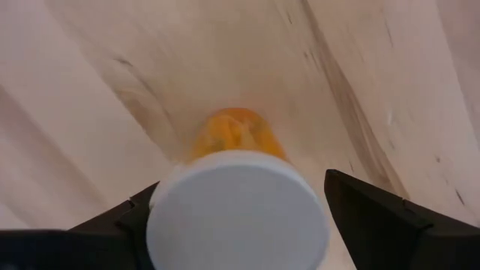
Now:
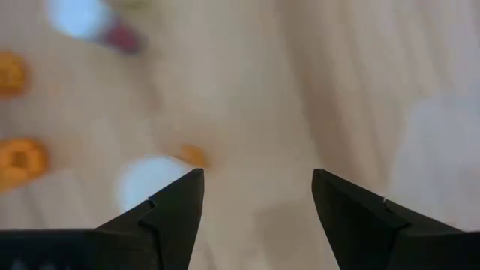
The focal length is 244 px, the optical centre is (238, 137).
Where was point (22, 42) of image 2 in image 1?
out of view
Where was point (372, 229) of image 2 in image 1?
on the gripper
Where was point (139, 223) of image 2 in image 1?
on the gripper
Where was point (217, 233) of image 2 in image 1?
out of view
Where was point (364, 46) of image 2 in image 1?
out of view
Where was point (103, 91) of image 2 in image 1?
out of view
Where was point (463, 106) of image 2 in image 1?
out of view
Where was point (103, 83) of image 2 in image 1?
out of view
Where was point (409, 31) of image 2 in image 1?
out of view
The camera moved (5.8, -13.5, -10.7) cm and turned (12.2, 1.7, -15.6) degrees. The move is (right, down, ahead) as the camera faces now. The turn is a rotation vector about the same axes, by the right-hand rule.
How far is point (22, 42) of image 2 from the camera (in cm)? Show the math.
In image 1: out of view, so can't triangulate
Depth ≈ 19.7 cm
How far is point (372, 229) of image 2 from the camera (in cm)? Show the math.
In image 1: it moves with the camera, so can't triangulate
Depth ≈ 6.7 cm
